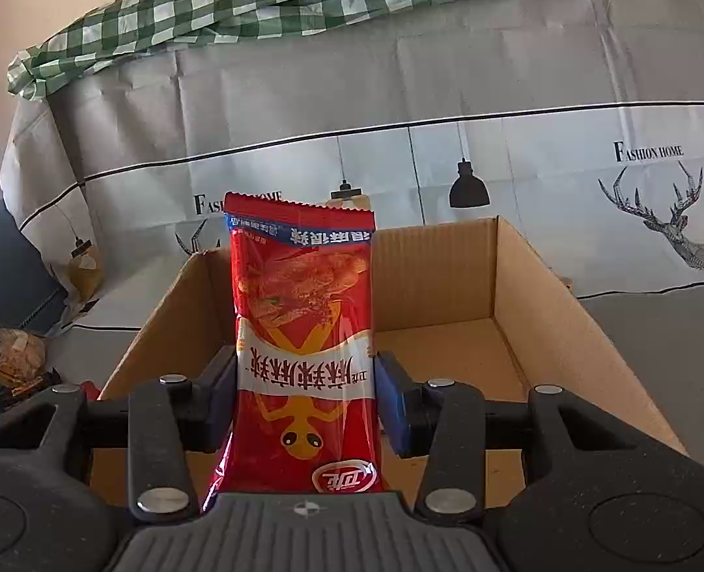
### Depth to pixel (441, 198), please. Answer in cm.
65.0 cm

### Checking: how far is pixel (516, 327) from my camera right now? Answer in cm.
40.0 cm

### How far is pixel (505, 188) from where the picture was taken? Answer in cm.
64.6 cm

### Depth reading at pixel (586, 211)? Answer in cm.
63.2 cm

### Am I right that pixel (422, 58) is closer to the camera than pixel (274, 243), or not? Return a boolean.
false

